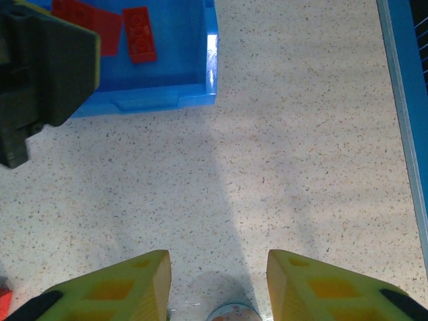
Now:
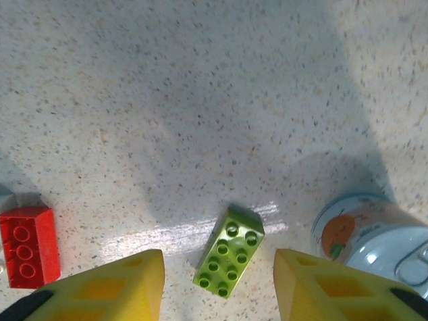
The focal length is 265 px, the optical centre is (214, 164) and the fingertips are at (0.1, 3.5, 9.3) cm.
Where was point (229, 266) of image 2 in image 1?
out of view
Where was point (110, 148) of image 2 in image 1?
[74, 250]
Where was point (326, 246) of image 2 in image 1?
out of view
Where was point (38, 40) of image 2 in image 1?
[47, 173]
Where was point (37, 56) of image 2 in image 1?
[42, 183]
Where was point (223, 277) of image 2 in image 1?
out of view
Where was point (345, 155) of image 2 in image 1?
[228, 275]
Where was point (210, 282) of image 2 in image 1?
out of view
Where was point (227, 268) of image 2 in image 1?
out of view
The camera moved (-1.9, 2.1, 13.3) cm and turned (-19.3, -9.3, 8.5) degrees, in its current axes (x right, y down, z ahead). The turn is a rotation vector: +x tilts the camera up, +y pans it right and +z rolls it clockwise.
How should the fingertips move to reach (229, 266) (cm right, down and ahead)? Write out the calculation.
Match in image 1: out of view, so can't triangulate
Depth ≈ 20.2 cm
Right of the camera = (x - centre x) * depth / focal length = (229 - 214) * 20.2 / 265 = 1.1 cm
Down from the camera = (y - centre y) * depth / focal length = (266 - 164) * 20.2 / 265 = 7.8 cm
From the fingertips = (right, down, depth) - fingertips = (1.1, 7.8, 20.2) - (0.1, 3.5, 9.3) = (1.0, 4.3, 10.9) cm
Between the fingers? no
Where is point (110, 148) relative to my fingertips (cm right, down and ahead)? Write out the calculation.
Match in image 1: (74, 250)
Lens distortion: small, but the point shifts too little to triangulate reliably
Depth ≈ 21.0 cm
Right of the camera = (x - centre x) * depth / focal length = (110 - 214) * 21.0 / 265 = -8.2 cm
Down from the camera = (y - centre y) * depth / focal length = (148 - 164) * 21.0 / 265 = -1.3 cm
From the fingertips = (right, down, depth) - fingertips = (-8.2, -1.3, 21.0) - (0.1, 3.5, 9.3) = (-8.3, -4.8, 11.7) cm
Between the fingers? no
